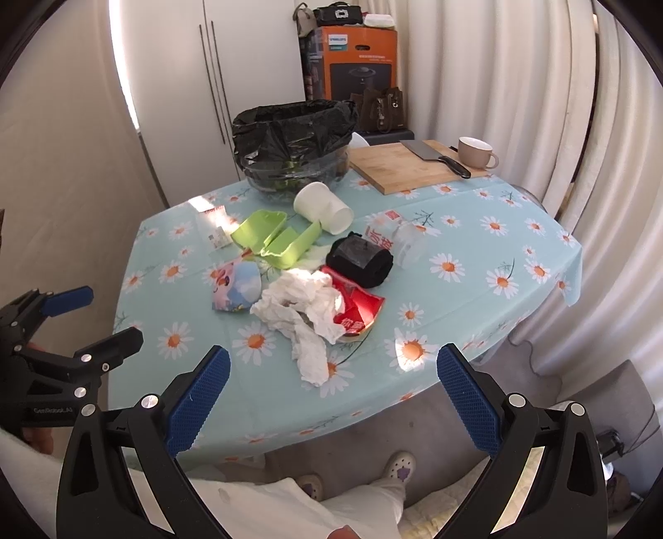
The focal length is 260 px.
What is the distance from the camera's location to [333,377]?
0.274 metres

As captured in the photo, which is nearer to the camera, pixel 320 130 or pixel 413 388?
pixel 413 388

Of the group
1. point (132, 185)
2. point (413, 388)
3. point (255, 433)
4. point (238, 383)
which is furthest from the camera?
point (132, 185)

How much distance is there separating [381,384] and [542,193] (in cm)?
91.6

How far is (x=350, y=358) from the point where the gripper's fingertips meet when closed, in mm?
172

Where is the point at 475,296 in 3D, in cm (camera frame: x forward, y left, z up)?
(33.0, -21.3, -3.1)

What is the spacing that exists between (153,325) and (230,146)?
1323 mm

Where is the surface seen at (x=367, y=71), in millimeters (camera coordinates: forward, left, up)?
(1018, -195, 1074)

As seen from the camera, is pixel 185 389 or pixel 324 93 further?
pixel 324 93

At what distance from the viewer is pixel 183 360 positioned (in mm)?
292

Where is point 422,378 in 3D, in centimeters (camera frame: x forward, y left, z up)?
(28.9, -11.6, -12.9)

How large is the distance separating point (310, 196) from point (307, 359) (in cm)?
27.9

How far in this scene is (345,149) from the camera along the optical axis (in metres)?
0.468

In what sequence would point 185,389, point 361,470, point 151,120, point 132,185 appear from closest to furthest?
1. point 185,389
2. point 361,470
3. point 132,185
4. point 151,120

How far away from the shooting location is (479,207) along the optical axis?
48.2cm

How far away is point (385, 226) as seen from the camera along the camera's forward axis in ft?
1.155

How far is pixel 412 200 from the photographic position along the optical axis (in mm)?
502

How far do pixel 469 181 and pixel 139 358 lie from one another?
79.4 cm

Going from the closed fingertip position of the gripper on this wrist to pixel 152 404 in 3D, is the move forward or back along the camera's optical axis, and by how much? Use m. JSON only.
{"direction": "back", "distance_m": 0.068}

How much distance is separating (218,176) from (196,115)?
42.9cm

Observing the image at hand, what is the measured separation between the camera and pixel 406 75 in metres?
1.030

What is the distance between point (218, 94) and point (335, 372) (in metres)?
1.486

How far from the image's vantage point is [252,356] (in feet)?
0.970

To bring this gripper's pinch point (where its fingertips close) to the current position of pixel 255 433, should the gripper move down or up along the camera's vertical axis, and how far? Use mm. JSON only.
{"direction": "down", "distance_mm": 136}

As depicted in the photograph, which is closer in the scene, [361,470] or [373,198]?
[373,198]

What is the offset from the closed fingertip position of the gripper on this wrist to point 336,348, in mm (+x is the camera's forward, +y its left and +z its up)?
(169, -6, -51)

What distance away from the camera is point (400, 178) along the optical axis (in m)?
0.535
